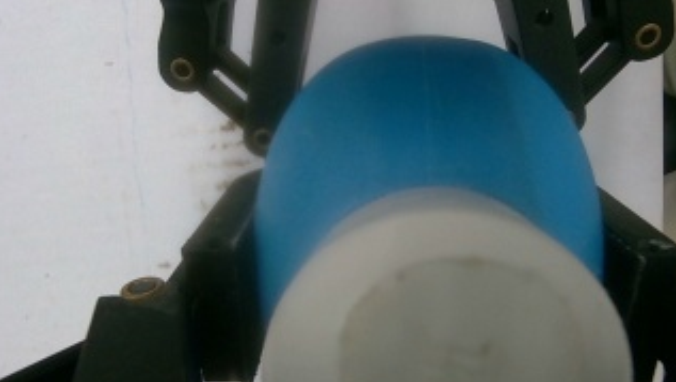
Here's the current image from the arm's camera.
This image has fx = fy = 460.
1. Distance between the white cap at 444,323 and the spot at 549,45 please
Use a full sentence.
The segment joining the white cap at 444,323 and the spot at 549,45 has a length of 2.6 inches.
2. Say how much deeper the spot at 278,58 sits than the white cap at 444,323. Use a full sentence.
The difference in camera distance, the spot at 278,58 minus the white cap at 444,323, is 1.7 inches.
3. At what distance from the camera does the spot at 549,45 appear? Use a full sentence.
The distance from the camera to the spot at 549,45 is 3.6 inches.
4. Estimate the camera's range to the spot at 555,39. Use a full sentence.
In this image, the depth of the spot at 555,39 is roughly 3.6 inches.
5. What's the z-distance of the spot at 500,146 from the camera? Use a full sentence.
The distance from the camera to the spot at 500,146 comes out to 2.8 inches.
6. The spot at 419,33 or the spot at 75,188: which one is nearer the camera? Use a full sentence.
Of the spot at 419,33 and the spot at 75,188, the lower depth value goes to the spot at 419,33.
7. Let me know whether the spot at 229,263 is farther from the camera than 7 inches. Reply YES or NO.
NO
